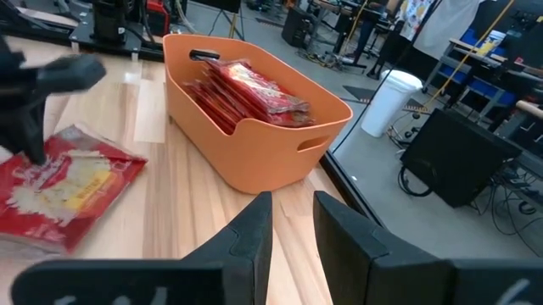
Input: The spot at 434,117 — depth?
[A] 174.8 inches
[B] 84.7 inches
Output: B
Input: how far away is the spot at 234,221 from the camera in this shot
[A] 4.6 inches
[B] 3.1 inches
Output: B
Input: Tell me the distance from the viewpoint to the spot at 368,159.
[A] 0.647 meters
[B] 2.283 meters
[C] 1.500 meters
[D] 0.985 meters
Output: B
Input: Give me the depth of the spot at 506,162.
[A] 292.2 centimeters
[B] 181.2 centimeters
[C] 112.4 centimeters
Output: B
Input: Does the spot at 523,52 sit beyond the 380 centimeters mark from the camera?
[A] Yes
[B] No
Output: B
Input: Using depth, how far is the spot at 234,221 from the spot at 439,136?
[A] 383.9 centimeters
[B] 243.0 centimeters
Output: B
